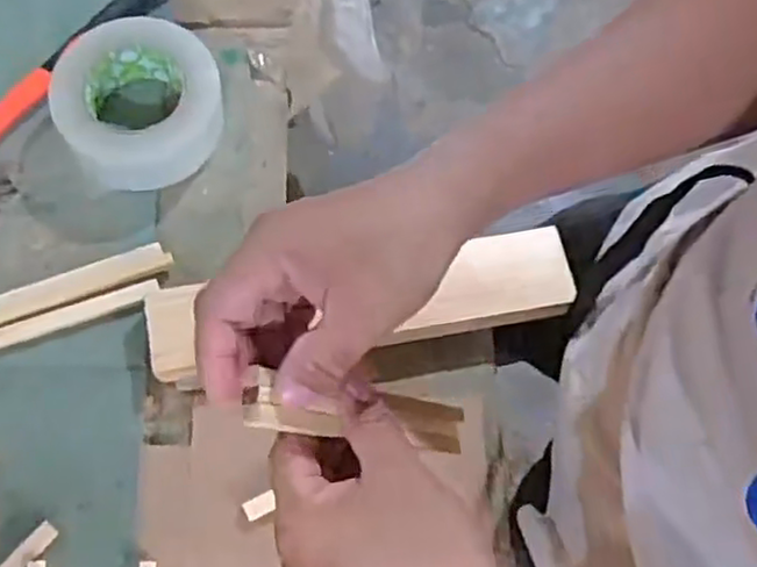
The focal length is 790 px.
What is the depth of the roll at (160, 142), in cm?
63.3
